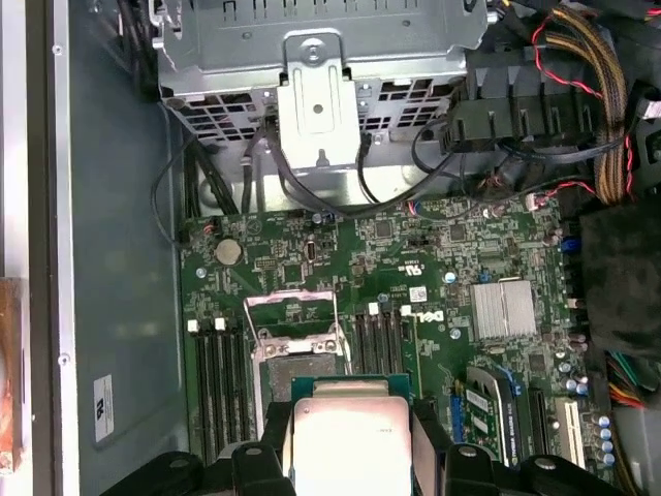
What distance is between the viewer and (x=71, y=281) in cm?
17.3

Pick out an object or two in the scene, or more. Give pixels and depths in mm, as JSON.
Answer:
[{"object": "motherboard", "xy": [434, 279], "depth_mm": 322}]

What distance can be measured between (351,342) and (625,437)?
0.218m

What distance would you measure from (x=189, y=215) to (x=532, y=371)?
0.300 meters

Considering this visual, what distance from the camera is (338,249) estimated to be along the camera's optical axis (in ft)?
1.064

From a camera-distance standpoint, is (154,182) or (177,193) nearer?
(154,182)

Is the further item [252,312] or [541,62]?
[252,312]

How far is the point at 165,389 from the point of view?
11.12 inches

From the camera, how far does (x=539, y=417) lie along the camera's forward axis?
0.305 meters

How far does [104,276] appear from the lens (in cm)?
21.1

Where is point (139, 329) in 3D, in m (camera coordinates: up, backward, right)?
(-0.047, -0.252, -0.117)

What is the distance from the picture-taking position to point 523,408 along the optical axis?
0.310 m

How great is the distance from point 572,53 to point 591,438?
0.907 feet

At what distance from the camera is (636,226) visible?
0.245 meters

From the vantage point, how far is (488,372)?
0.263m

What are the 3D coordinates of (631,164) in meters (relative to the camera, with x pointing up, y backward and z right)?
(0.058, -0.271, 0.203)

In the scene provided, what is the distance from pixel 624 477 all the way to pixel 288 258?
0.303m
